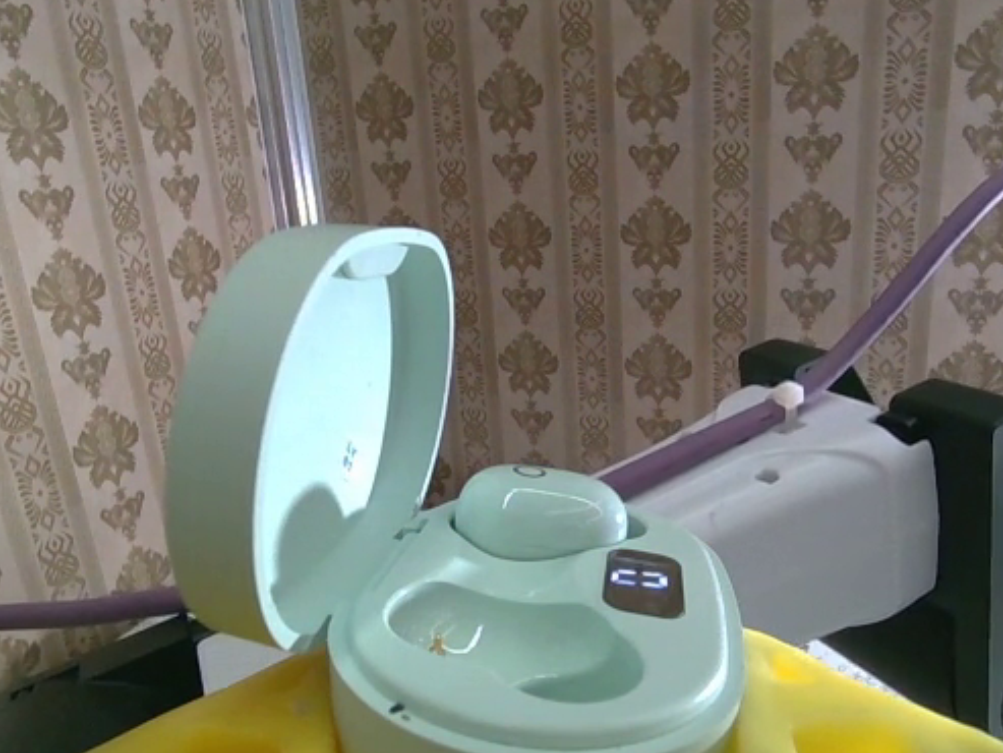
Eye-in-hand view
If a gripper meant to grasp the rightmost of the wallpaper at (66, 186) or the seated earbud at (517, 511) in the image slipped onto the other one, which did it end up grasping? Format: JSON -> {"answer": "the wallpaper"}
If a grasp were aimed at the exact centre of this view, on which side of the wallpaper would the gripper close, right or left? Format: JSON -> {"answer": "right"}
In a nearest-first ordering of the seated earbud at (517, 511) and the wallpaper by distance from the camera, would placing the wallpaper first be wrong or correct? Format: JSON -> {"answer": "wrong"}
